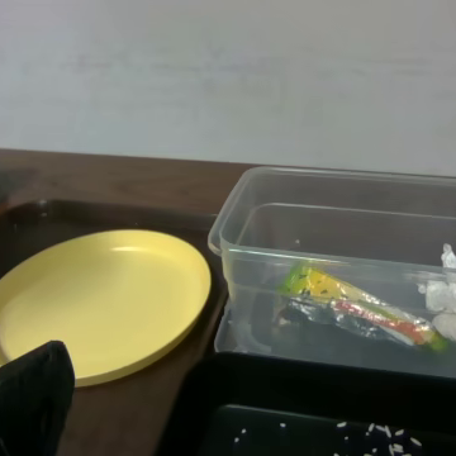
What's the spatial distance between the yellow plate at x=108, y=293 and the wrapper at x=324, y=298, in cm? Use a full sentence.

The Euclidean distance from the yellow plate at x=108, y=293 to the wrapper at x=324, y=298 measures 20.1 cm.

What's the camera's distance to the yellow plate, in cm? Use a full sentence.

Relative to the camera, the yellow plate sits at a depth of 36.5 cm.

